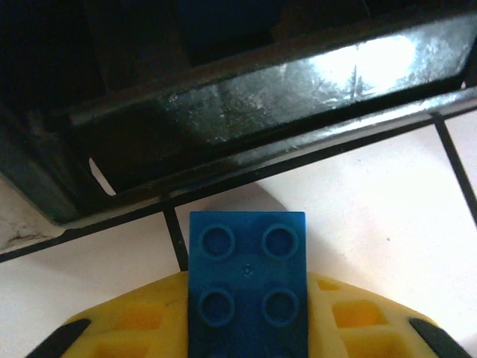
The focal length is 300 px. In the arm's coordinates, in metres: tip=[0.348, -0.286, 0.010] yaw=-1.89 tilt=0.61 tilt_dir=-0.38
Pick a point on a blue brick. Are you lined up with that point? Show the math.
Blue brick: pixel (247, 283)
Where the gripper would land if lowered vertically: (241, 288)
Gap right in the picture ≈ 0.000 m
Gap up in the picture ≈ 0.005 m
Picture right, in the arm's axes = (cos(yaw), sin(yaw)) = (cos(-1.89), sin(-1.89)) = (-0.314, -0.949)
Picture up, in the arm's axes = (-sin(yaw), cos(yaw)) = (0.949, -0.314)
Move = gap right × picture right + gap up × picture up = 0.000 × (-0.314, -0.949) + 0.005 × (0.949, -0.314) = (0.005, -0.002) m
Target = tip + move = (0.348, -0.286) + (0.005, -0.002) = (0.353, -0.288) m
Length of the move = √(0.005² + (-0.002)²) = 0.005 m
Lined up (within 0.02 m)? 0.005 < 0.02, so yes
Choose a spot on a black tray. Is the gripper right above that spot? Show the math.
Black tray: pixel (261, 97)
Where the gripper would land if lowered vertically: (241, 288)
Gap right in the picture ≈ 0.001 m
Gap up in the picture ≈ 0.047 m
Picture right, in the arm's axes = (cos(yaw), sin(yaw)) = (cos(-1.89), sin(-1.89)) = (-0.314, -0.949)
Picture up, in the arm's axes = (-sin(yaw), cos(yaw)) = (0.949, -0.314)
Move = gap right × picture right + gap up × picture up = 0.001 × (-0.314, -0.949) + 0.047 × (0.949, -0.314) = (0.044, -0.016) m
Target = tip + move = (0.348, -0.286) + (0.044, -0.016) = (0.392, -0.302) m
Length of the move = √(0.044² + (-0.016)²) = 0.047 m
Lined up (within 0.02 m)? 0.047 ≥ 0.02, so no
